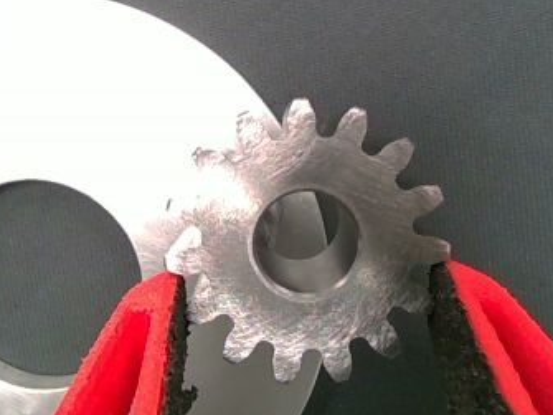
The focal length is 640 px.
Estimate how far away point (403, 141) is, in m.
0.093
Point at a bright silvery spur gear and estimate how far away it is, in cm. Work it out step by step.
Location: (299, 303)
Edge pixels: (275, 374), (347, 112)
Span in pixels = √((347 − 275)² + (374 − 112)²) = 272 px
Real span ≈ 3.9 cm
Distance from the camera = focal length × real span ÷ span in pixels = 640 × 3.9 ÷ 272 = 9.2 cm
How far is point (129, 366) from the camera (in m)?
0.081
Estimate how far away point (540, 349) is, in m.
0.076
